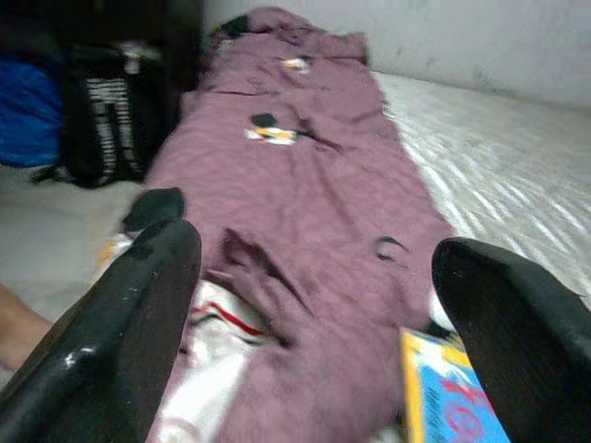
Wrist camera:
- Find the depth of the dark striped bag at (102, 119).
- 104.1 cm
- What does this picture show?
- It shows a rumpled mauve cloth spread out in a room, seen between two dark gripper fingers, with a few small items on and around it.
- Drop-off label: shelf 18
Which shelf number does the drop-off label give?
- Shelf 18
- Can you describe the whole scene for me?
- A long, wrinkled mauve cloth stretches away from the camera, with small dark and pale items scattered on it. A black bag and something blue sit on the left, and a shiny pale surface runs along the right beside a light wall. Two dark gripper fingers frame the view, with a colorful yellow and blue item near the right one.
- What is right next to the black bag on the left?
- A bright blue object, possibly another bag, is next to it.
